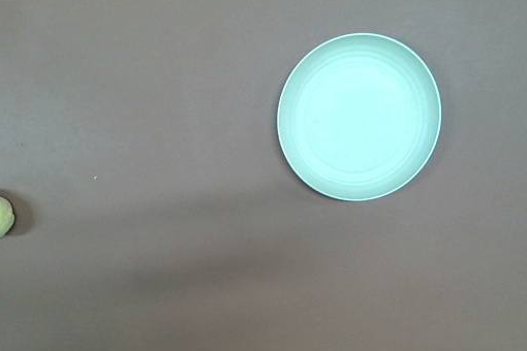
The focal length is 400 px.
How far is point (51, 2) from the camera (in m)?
0.557
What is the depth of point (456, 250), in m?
0.610
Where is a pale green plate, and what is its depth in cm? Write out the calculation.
Pixel: (360, 113)
Opposite edges: (359, 34), (359, 199)
Span in pixels = 199 - 34 = 165 px
True span ≈ 22.4 cm
Depth = focal length · true span / span in pixels = 400 · 22.4 / 165 = 54.3 cm
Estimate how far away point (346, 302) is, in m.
0.639
